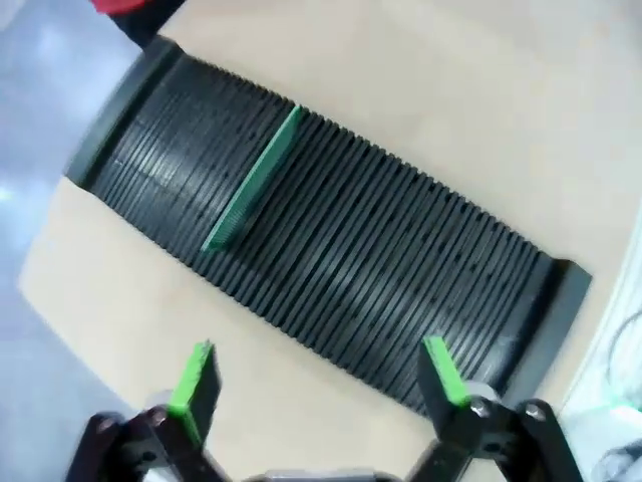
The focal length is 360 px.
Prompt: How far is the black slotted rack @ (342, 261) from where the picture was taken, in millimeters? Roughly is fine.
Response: 291 millimetres

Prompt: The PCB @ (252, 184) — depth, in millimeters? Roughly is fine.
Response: 285 millimetres

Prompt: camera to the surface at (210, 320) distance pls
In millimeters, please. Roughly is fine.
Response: 307 millimetres

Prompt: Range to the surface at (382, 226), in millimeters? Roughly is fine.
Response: 287 millimetres

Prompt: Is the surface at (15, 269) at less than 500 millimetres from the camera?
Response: no

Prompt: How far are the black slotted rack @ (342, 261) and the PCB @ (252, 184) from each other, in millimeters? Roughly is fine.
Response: 95 millimetres

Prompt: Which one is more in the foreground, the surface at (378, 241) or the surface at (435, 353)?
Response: the surface at (435, 353)

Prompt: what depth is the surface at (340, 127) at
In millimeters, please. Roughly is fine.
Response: 320 millimetres

